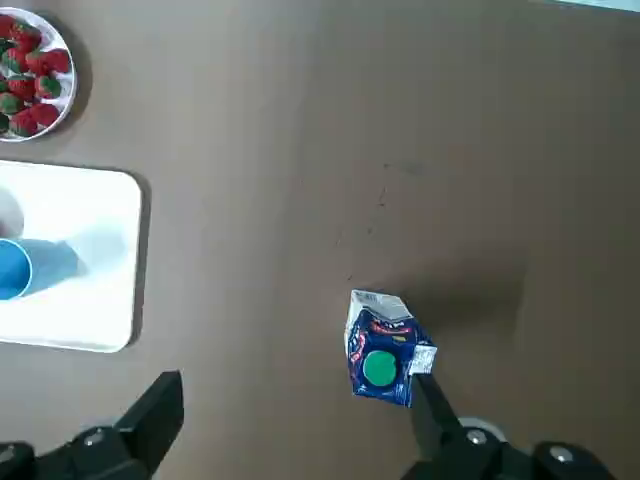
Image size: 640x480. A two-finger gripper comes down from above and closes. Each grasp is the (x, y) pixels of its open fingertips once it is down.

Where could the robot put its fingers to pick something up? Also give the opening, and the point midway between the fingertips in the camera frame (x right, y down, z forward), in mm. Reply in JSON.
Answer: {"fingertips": [[347, 359], [428, 328]], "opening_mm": 90, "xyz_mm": [69, 106, 402]}

